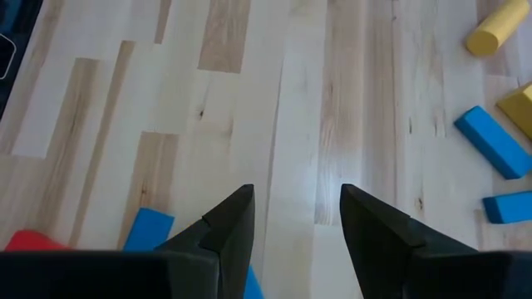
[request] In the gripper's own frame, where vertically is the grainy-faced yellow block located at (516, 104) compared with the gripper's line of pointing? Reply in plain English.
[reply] The TCP, moving up or down in the tool frame to center on the grainy-faced yellow block located at (516, 104), needs to go 6 mm up.
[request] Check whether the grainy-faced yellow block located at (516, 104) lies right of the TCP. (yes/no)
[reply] Yes
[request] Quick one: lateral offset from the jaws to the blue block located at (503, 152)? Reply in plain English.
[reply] For the fingers to line up with the blue block located at (503, 152), the hand should shift 213 mm to the right.
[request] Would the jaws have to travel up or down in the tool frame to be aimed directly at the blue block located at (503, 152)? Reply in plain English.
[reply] In the tool frame, pointing straight at the blue block located at (503, 152) requires the gripper to move down.
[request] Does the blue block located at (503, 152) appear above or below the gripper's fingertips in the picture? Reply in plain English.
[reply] In the picture, the blue block located at (503, 152) is above the gripper's fingertips.
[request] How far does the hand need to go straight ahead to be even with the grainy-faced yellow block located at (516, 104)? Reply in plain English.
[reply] The approach depth from the fingertips to the grainy-faced yellow block located at (516, 104) is about 172 mm.
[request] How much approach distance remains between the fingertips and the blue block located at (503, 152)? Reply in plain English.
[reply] Along where the gripper points, the separation between its tips and the blue block located at (503, 152) is 145 mm.
